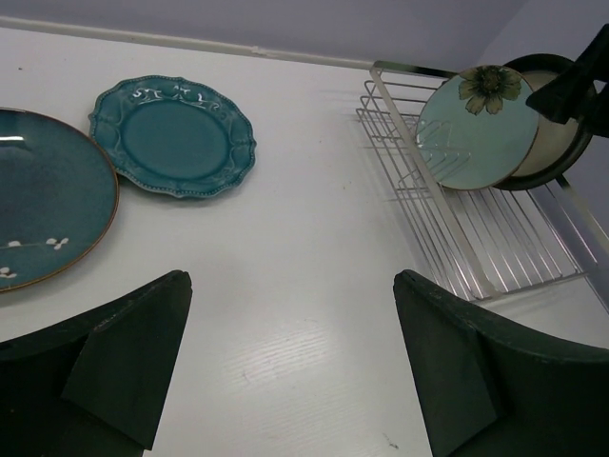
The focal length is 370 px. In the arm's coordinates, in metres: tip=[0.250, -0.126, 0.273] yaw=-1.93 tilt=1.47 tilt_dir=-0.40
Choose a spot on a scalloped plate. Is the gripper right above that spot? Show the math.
Scalloped plate: pixel (173, 135)
Spot straight below the gripper: (204, 390)
Gap right in the picture ≈ -0.085 m
Gap up in the picture ≈ 0.306 m
Picture right, in the arm's axes = (cos(yaw), sin(yaw)) = (cos(-1.93), sin(-1.93)) = (-0.352, -0.936)
Picture up, in the arm's axes = (-sin(yaw), cos(yaw)) = (0.936, -0.352)
Move = gap right · picture right + gap up · picture up = -0.085 · (-0.352, -0.936) + 0.306 · (0.936, -0.352) = (0.316, -0.028) m
Target = tip + move = (0.250, -0.126) + (0.316, -0.028) = (0.566, -0.154) m
Length of the move = √(0.316² + (-0.028)²) = 0.317 m
Lined up (within 0.02 m)? 0.317 ≥ 0.02, so no
